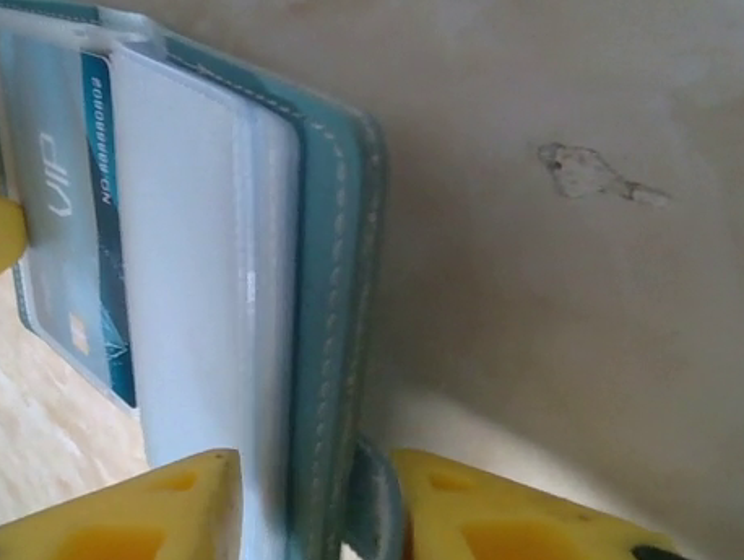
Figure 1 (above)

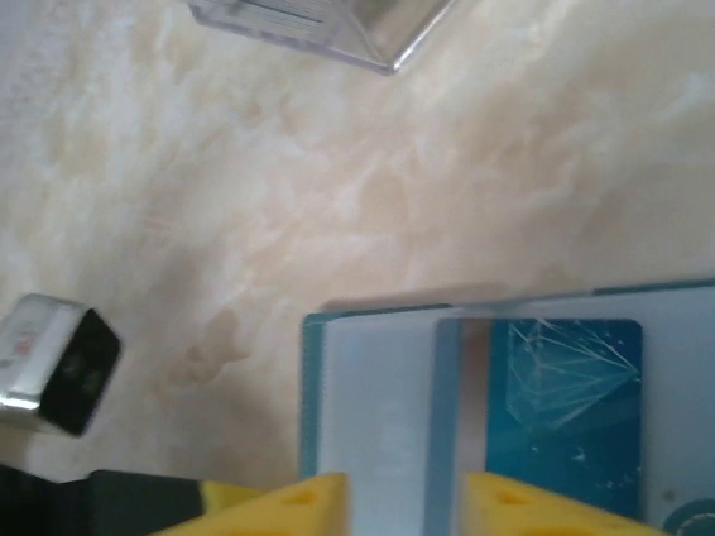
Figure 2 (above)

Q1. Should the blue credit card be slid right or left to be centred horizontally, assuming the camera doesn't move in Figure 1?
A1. right

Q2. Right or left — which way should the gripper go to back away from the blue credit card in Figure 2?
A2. left

